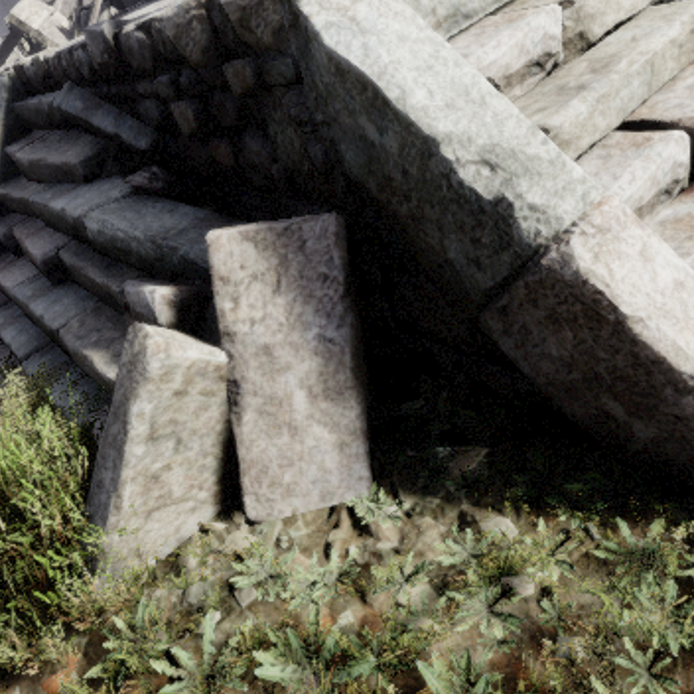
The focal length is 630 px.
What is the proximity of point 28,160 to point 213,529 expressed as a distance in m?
3.14

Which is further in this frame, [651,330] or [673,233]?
[673,233]

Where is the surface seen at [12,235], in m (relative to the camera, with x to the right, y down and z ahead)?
(-2.56, -0.84, 4.54)

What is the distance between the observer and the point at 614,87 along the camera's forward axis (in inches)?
90.3

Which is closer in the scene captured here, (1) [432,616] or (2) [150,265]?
(1) [432,616]

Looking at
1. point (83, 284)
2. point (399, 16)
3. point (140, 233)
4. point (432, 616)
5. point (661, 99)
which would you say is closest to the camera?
point (432, 616)

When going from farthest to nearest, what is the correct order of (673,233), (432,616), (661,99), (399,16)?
(661,99)
(673,233)
(399,16)
(432,616)

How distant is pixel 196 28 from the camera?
2.45m

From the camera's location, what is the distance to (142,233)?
114 inches

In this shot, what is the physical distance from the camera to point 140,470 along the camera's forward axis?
2236 millimetres

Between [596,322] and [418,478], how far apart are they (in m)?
0.84

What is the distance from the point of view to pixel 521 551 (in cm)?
191

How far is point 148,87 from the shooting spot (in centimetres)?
313

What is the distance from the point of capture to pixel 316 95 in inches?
87.8

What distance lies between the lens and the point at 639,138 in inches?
92.9

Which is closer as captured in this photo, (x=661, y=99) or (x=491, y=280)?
(x=491, y=280)

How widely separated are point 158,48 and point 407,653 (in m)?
2.66

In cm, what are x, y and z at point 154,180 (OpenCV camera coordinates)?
(-103, -87, 326)

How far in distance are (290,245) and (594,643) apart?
1543mm

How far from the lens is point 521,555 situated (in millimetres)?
1966

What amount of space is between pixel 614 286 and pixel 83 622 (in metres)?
2.08

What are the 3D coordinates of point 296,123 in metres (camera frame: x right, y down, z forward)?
(-0.20, -0.80, 2.32)

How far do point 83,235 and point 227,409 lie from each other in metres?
1.62
